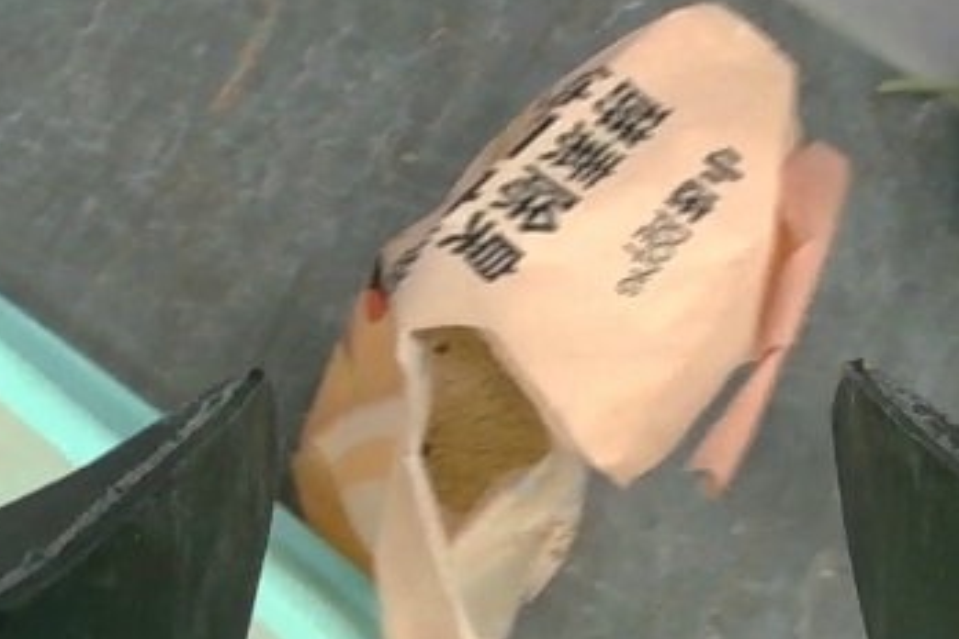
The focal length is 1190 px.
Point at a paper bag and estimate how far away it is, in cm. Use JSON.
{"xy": [604, 276], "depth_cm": 39.2}
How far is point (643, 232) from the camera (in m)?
0.401
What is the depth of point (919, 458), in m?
0.115
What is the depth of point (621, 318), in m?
0.386
